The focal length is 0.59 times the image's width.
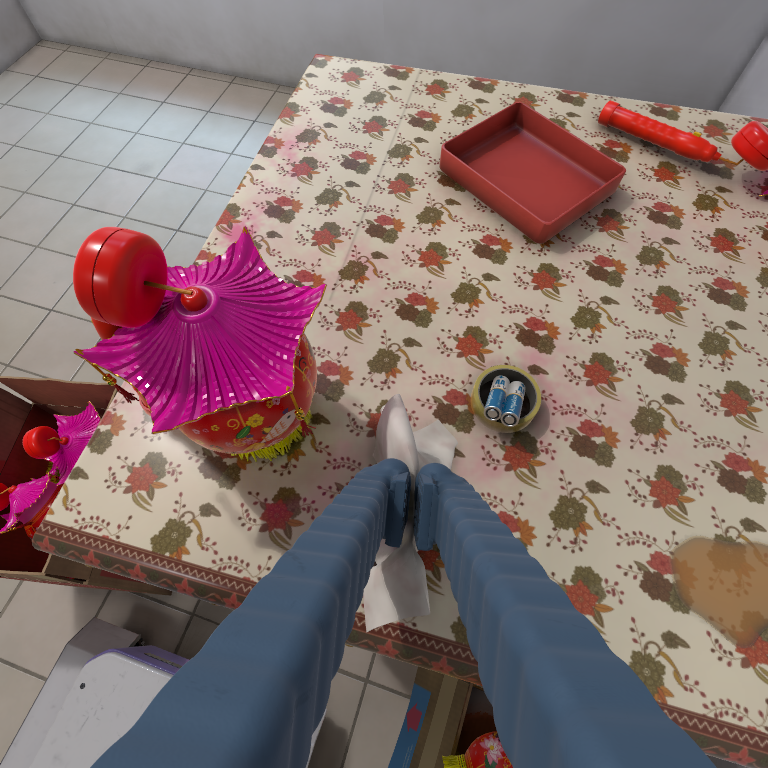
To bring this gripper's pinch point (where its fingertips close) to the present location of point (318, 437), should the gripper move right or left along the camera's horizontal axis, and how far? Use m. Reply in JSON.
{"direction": "left", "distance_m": 0.072}

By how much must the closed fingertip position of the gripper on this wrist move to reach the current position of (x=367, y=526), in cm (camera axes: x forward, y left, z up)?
(-10.5, 2.4, 1.6)

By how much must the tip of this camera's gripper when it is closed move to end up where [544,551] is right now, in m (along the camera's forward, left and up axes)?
(0.057, -0.103, -0.052)

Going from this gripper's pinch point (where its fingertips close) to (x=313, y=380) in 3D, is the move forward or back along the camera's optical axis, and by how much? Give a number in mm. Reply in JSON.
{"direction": "forward", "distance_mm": 39}

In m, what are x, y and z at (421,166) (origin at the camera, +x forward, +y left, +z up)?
(0.547, -0.044, 0.255)

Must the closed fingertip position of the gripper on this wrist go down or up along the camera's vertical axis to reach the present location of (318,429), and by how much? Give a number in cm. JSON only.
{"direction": "up", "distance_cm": 3.5}

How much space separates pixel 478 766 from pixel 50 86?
103.10 inches

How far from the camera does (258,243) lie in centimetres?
49.4

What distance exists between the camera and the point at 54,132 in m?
1.774

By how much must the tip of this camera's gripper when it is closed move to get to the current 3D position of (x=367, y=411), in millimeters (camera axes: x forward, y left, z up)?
(110, 32, 50)

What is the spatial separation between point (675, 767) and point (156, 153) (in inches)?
81.63

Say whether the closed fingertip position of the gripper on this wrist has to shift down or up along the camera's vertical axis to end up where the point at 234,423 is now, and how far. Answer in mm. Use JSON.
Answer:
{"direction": "up", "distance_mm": 49}

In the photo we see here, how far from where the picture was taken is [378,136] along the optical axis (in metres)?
0.573

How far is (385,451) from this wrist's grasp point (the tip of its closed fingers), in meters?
0.054

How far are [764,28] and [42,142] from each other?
238.8 centimetres

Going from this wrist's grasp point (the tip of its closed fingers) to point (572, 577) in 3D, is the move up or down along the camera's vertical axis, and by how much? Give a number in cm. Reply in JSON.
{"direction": "down", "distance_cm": 6.8}

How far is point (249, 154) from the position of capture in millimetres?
1708

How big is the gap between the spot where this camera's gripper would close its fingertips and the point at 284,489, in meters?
0.126

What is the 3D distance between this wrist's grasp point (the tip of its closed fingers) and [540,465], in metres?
0.141

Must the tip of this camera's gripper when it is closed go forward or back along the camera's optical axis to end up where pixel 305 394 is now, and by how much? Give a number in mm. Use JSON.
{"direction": "forward", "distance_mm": 27}
